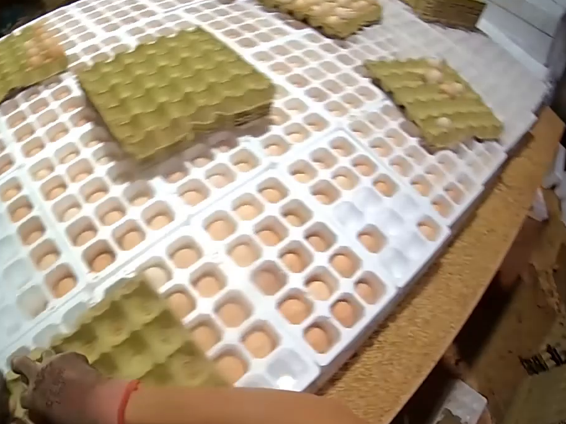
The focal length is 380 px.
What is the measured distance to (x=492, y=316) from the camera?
1551mm

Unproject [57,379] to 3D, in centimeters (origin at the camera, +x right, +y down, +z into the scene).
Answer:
(-21.7, 15.8, 29.4)

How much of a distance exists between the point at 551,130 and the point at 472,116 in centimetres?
64.4

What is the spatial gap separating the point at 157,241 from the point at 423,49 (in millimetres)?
970

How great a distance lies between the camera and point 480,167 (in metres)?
0.777

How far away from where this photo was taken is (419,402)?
120.9 centimetres

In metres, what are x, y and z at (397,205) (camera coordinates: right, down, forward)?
(0.207, -0.014, 0.669)

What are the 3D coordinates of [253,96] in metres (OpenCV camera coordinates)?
(-0.050, -0.208, 0.661)

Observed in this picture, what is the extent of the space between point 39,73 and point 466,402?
1.687 m

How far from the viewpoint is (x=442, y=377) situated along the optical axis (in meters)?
1.248

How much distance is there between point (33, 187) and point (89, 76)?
9.28 inches

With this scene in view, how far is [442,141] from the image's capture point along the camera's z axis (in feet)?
2.549

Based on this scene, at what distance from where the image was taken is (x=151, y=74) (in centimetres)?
64.1

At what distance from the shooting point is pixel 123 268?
51.1 cm

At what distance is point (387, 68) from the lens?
0.851m

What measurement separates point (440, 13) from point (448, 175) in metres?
0.781

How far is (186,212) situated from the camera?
58.1cm
